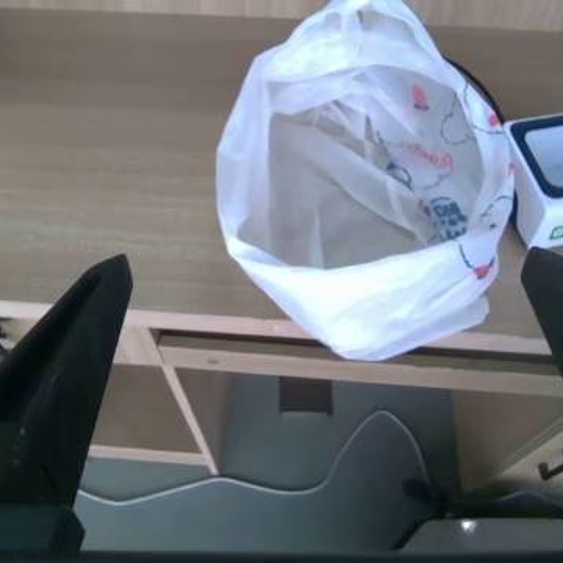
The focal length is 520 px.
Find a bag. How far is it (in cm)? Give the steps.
Position in the image: (363, 188)
Endpoints: (255, 60), (485, 316)
Apparent span = sqrt((485 - 255)^2 + (316 - 60)^2) = 344 px
Actual span ≈ 29.3 cm
Depth = focal length * actual span / apparent span = 520 * 29.3 / 344 = 44.3 cm
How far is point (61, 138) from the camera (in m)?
0.534
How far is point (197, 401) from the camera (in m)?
0.728
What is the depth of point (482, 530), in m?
0.874
